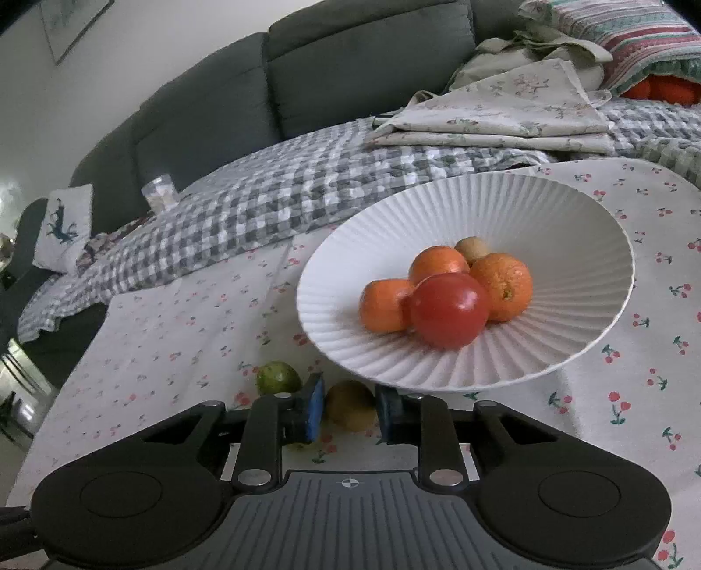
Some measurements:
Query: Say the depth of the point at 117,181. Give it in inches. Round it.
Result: Around 38in
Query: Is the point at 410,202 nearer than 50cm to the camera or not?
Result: Yes
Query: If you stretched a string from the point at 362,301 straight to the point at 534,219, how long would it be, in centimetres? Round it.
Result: Around 15cm
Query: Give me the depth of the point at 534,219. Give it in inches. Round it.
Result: Around 8in
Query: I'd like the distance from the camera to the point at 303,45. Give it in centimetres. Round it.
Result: Around 70cm
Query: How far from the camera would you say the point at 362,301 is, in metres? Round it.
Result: Around 0.18m
